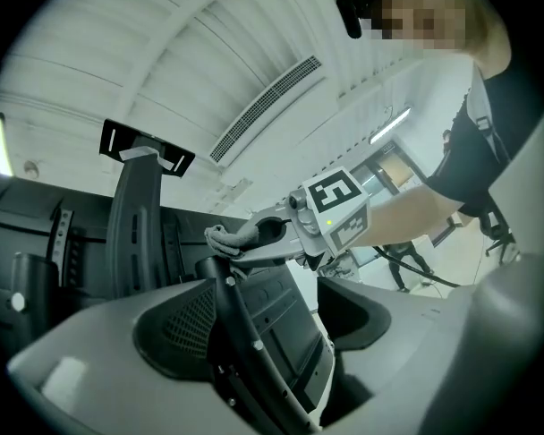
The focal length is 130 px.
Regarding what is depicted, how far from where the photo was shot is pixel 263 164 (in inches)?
63.91

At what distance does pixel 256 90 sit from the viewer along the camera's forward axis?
3.381 ft

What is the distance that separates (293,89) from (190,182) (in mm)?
1658

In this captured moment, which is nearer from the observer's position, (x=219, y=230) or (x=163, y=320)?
(x=163, y=320)

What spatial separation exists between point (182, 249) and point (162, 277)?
0.480 feet

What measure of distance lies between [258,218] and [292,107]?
1.365 m

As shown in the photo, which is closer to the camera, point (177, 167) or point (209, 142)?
point (177, 167)

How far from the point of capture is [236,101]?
1056 mm

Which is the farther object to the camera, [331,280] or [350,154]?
[350,154]

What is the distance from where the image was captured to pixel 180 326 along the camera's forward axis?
1.75 inches

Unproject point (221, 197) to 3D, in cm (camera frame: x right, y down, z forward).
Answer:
(-92.7, -36.9, 236.4)

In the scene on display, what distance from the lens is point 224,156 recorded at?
125.5cm

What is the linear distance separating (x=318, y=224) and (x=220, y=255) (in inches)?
4.97

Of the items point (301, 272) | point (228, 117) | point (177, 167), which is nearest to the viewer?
point (177, 167)

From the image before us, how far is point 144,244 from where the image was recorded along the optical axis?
5.42 inches

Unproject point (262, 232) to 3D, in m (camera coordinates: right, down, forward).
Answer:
(-0.015, 0.023, 0.211)

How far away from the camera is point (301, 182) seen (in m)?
3.179

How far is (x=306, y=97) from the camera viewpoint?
1.000m

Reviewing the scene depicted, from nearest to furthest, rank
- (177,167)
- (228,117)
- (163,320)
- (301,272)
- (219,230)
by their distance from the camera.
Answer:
1. (163,320)
2. (219,230)
3. (177,167)
4. (228,117)
5. (301,272)

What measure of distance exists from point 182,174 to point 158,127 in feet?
3.813

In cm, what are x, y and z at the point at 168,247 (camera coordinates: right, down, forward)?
(-21.2, 6.3, 23.3)

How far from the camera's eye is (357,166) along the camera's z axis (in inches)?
123.04

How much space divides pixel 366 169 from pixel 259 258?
399.5 cm
